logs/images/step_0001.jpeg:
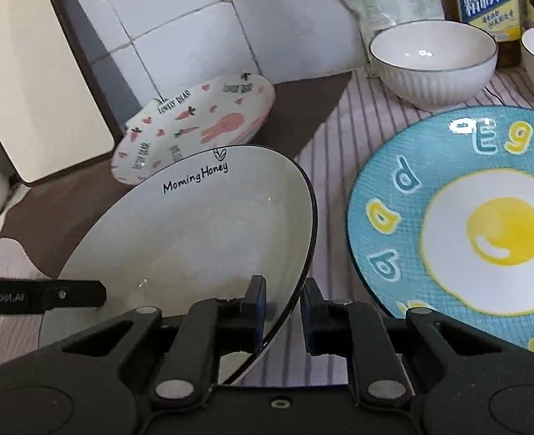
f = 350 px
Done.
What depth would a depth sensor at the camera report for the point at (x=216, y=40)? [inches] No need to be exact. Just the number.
16
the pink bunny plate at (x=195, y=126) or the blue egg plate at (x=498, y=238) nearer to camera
blue egg plate
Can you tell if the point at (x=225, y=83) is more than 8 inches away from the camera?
yes
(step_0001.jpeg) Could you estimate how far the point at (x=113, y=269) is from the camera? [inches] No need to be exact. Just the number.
9
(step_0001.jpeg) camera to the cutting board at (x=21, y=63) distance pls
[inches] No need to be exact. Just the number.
16
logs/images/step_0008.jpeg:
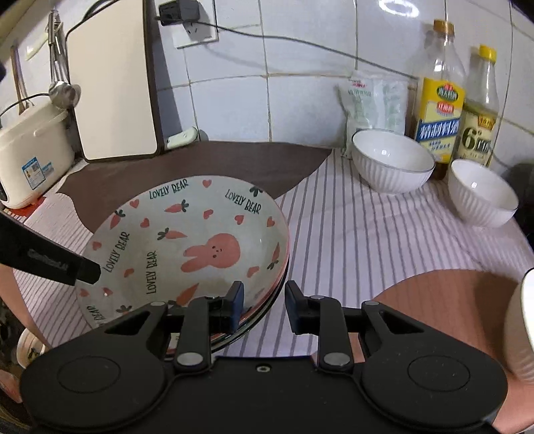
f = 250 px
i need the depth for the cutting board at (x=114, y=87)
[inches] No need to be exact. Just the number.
15
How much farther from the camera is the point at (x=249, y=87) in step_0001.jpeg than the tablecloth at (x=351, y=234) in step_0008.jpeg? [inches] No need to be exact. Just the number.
6
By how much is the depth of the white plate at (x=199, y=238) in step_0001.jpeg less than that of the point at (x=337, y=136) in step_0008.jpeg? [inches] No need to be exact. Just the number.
7
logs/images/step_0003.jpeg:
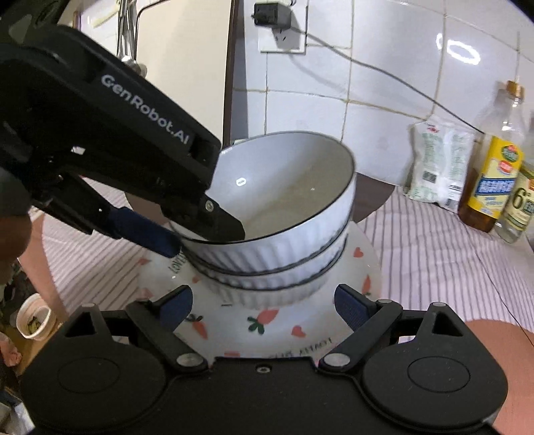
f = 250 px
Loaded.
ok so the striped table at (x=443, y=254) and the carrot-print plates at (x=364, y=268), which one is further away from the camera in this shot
striped table
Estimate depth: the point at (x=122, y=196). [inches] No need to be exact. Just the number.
14
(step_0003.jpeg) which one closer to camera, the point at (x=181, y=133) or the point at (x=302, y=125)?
point at (x=181, y=133)
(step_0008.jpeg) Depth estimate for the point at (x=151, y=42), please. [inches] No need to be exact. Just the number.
13
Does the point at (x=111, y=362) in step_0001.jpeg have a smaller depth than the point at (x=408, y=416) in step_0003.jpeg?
no
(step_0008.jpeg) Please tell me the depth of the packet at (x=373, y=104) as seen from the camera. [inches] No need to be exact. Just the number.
13
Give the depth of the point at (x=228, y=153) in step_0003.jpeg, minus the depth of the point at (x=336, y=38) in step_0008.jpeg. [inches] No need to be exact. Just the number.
-4
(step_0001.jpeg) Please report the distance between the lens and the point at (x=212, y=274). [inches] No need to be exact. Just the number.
8
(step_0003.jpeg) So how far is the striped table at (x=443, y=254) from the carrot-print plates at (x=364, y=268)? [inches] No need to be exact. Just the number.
6
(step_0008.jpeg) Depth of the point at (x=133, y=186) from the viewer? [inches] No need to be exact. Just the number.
15
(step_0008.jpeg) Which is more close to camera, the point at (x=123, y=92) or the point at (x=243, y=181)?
point at (x=243, y=181)
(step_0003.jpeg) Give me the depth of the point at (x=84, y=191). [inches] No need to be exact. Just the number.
4
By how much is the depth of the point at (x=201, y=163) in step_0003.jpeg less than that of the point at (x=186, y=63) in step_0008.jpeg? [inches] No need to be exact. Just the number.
11
